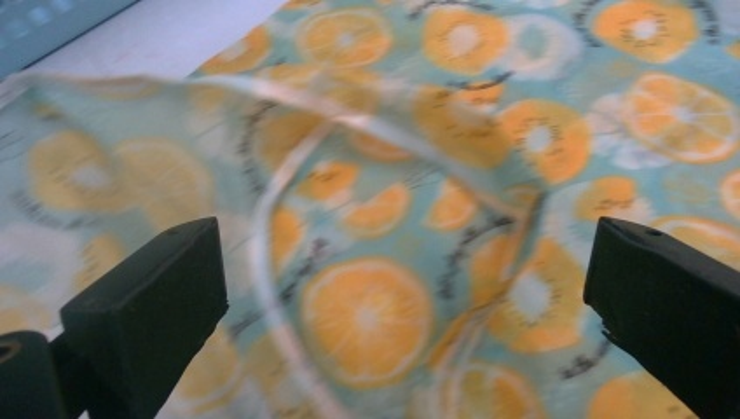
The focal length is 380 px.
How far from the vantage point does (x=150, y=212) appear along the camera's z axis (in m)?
0.19

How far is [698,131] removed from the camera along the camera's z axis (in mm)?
176

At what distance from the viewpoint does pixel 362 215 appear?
17.4cm

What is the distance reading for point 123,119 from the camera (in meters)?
0.22

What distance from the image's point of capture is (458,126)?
19.1 centimetres

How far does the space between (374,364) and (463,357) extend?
3.4 cm

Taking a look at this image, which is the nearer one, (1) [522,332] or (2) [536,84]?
(1) [522,332]

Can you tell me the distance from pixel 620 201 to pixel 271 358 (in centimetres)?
16.4

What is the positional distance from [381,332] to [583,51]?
0.592 feet

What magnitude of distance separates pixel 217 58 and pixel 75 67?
95mm

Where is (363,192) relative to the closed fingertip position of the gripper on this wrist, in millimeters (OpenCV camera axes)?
(-11, -14, 67)

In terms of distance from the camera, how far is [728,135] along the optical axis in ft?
0.57

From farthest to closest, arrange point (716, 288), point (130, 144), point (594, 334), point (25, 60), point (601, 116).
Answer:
point (25, 60) > point (130, 144) > point (601, 116) > point (594, 334) > point (716, 288)

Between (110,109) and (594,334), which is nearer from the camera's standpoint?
(594,334)

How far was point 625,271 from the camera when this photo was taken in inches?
3.17

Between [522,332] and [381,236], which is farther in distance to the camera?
[381,236]

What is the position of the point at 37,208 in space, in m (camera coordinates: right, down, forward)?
(-0.175, 0.000, 0.199)

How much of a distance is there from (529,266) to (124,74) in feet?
0.84

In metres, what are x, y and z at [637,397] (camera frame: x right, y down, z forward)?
(0.096, 0.067, 0.134)

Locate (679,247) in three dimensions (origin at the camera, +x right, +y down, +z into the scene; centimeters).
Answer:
(6.1, 0.7, 7.4)

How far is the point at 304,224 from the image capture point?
0.578ft

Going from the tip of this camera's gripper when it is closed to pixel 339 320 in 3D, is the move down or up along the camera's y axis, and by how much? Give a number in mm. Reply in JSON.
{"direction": "down", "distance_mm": 38}

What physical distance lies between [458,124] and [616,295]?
0.407 ft

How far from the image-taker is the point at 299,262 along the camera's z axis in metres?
0.17

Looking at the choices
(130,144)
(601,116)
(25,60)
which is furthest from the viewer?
(25,60)

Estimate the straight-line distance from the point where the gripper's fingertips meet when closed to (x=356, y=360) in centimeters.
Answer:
6.3

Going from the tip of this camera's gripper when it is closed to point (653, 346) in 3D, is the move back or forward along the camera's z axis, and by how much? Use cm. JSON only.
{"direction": "back", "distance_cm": 3.8}
